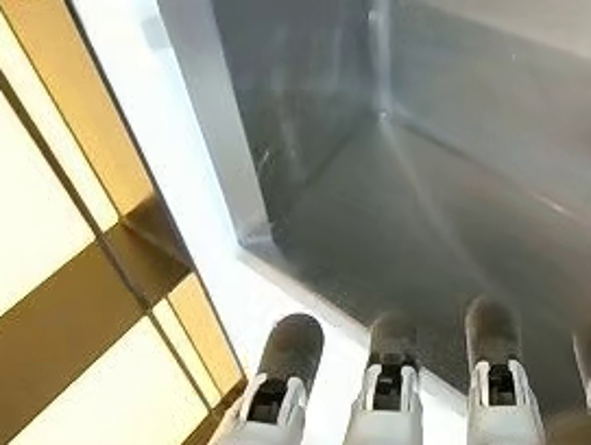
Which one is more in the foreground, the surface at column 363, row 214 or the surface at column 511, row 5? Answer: surface at column 511, row 5
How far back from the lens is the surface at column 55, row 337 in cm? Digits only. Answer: 72.0
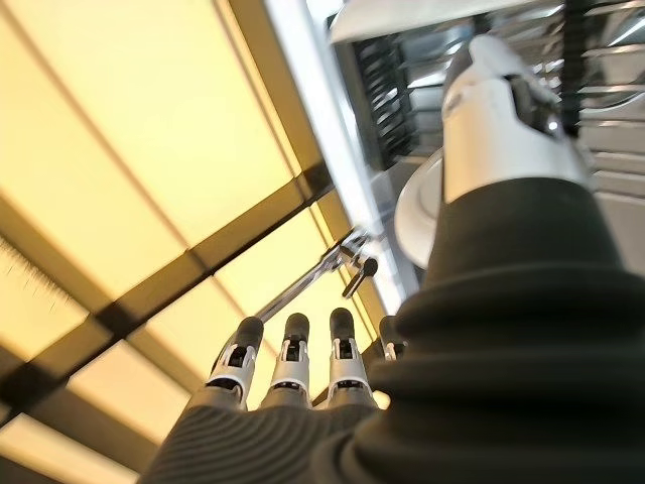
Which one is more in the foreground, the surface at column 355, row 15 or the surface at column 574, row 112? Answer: surface at column 355, row 15
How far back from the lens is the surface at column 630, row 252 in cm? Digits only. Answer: 49.5
